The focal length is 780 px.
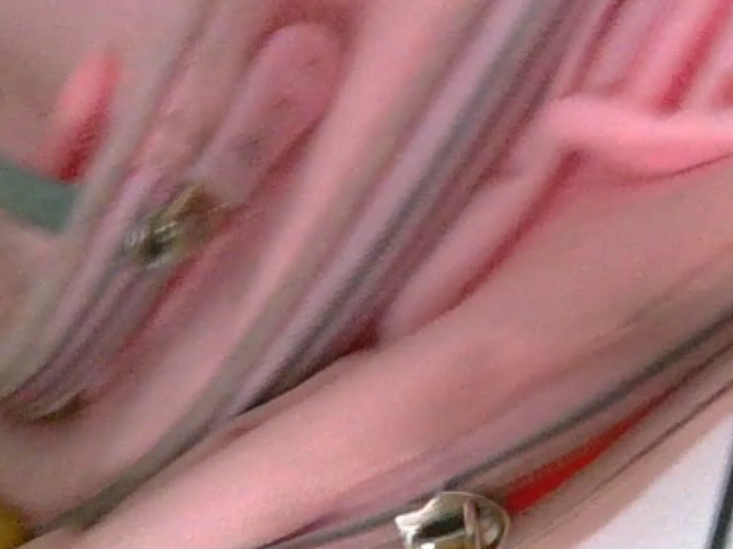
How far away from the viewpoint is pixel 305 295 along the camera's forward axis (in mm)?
115

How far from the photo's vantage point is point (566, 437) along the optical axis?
0.088 meters

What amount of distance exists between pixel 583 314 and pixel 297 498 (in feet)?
0.145

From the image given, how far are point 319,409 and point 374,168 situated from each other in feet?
0.114

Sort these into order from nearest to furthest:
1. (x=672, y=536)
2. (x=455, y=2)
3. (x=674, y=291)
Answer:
(x=674, y=291)
(x=455, y=2)
(x=672, y=536)

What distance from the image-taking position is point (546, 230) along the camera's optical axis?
0.095m

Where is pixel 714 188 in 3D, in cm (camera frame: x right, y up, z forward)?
(3.8, 0.9, 8.2)

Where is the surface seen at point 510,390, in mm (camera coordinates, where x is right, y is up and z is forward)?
(17, -13, 89)

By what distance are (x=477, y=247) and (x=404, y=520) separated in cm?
3.6

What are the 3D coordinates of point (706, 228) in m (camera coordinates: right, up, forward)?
(0.037, 0.005, 0.082)

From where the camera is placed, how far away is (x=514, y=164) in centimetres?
10.2

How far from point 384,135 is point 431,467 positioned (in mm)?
47

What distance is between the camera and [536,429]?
0.088 m

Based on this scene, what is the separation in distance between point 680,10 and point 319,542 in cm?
7.9

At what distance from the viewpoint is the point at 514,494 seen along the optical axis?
0.092 meters

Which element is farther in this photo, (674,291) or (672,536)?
(672,536)

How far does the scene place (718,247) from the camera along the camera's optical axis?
0.081 meters

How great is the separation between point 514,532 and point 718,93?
0.184ft

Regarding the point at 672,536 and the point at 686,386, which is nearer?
the point at 686,386

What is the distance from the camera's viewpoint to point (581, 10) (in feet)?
0.319

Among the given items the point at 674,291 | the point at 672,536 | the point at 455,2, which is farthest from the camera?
the point at 672,536

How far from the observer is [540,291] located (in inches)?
3.53
